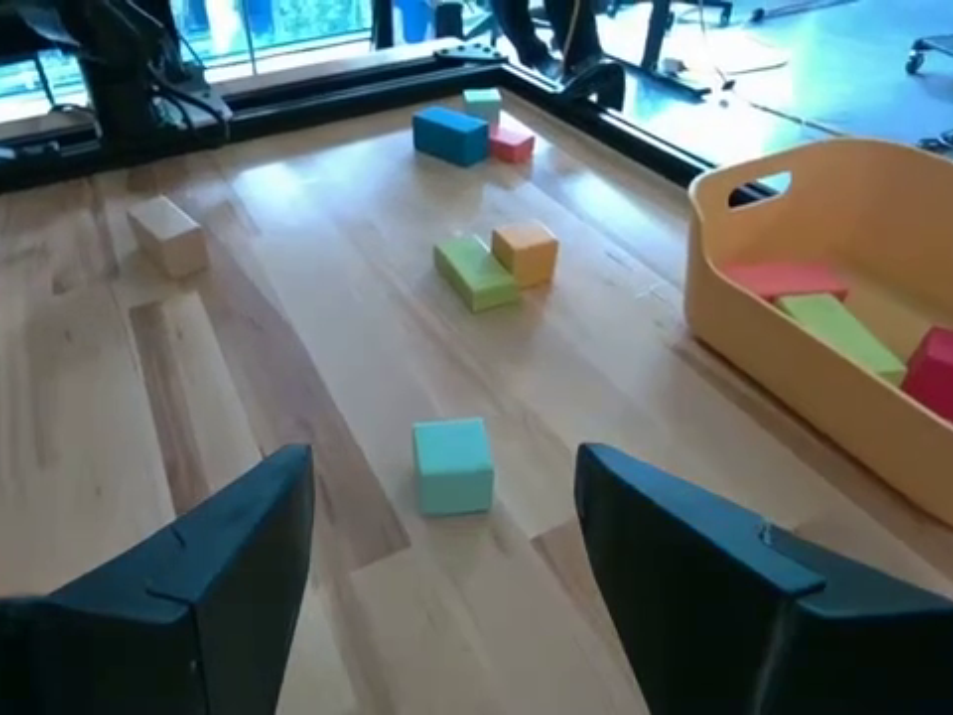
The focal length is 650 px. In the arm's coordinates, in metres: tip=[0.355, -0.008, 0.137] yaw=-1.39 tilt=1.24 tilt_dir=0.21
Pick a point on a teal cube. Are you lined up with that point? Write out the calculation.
Teal cube: pixel (453, 463)
Where the gripper would land, going straight down: below the image
Offset right in the image ≈ 0.007 m
Offset up in the image ≈ 0.101 m
Image right, in the arm's axes = (cos(yaw), sin(yaw)) = (cos(-1.39), sin(-1.39)) = (0.180, -0.984)
Image up, in the arm's axes = (-sin(yaw), cos(yaw)) = (0.984, 0.180)
Move = offset right × image right + offset up × image up = 0.007 × (0.180, -0.984) + 0.101 × (0.984, 0.180) = (0.101, 0.011) m
New position = tip + move = (0.355, -0.008) + (0.101, 0.011) = (0.456, 0.003) m
Length of the move = √(0.101² + 0.011²) = 0.102 m
Lined up (within 0.02 m)? 0.102 ≥ 0.02, so no
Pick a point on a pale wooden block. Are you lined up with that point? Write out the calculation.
Pale wooden block: pixel (167, 237)
Where the gripper would land, going straight down: below the image
Offset right in the image ≈ -0.161 m
Offset up in the image ≈ 0.290 m
Image right, in the arm's axes = (cos(yaw), sin(yaw)) = (cos(-1.39), sin(-1.39)) = (0.180, -0.984)
Image up, in the arm's axes = (-sin(yaw), cos(yaw)) = (0.984, 0.180)
Move = offset right × image right + offset up × image up = -0.161 × (0.180, -0.984) + 0.290 × (0.984, 0.180) = (0.256, 0.211) m
New position = tip + move = (0.355, -0.008) + (0.256, 0.211) = (0.611, 0.203) m
Length of the move = √(0.256² + 0.211²) = 0.332 m
Lined up (within 0.02 m)? 0.332 ≥ 0.02, so no
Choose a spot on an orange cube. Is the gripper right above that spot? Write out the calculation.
Orange cube: pixel (525, 253)
Where the gripper would land, going straight down: below the image
Offset right in the image ≈ 0.060 m
Offset up in the image ≈ 0.260 m
Image right, in the arm's axes = (cos(yaw), sin(yaw)) = (cos(-1.39), sin(-1.39)) = (0.180, -0.984)
Image up, in the arm's axes = (-sin(yaw), cos(yaw)) = (0.984, 0.180)
Move = offset right × image right + offset up × image up = 0.060 × (0.180, -0.984) + 0.260 × (0.984, 0.180) = (0.267, -0.012) m
New position = tip + move = (0.355, -0.008) + (0.267, -0.012) = (0.622, -0.020) m
Length of the move = √(0.267² + (-0.012)²) = 0.267 m
Lined up (within 0.02 m)? 0.267 ≥ 0.02, so no
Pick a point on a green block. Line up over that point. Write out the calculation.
Green block: pixel (477, 277)
Where the gripper would land, going straight down: below the image
Offset right in the image ≈ 0.031 m
Offset up in the image ≈ 0.255 m
Image right, in the arm's axes = (cos(yaw), sin(yaw)) = (cos(-1.39), sin(-1.39)) = (0.180, -0.984)
Image up, in the arm's axes = (-sin(yaw), cos(yaw)) = (0.984, 0.180)
Move = offset right × image right + offset up × image up = 0.031 × (0.180, -0.984) + 0.255 × (0.984, 0.180) = (0.256, 0.015) m
New position = tip + move = (0.355, -0.008) + (0.256, 0.015) = (0.611, 0.007) m
Length of the move = √(0.256² + 0.015²) = 0.256 m
Lined up before moving (within 0.02 m)? 0.256 ≥ 0.02, so no
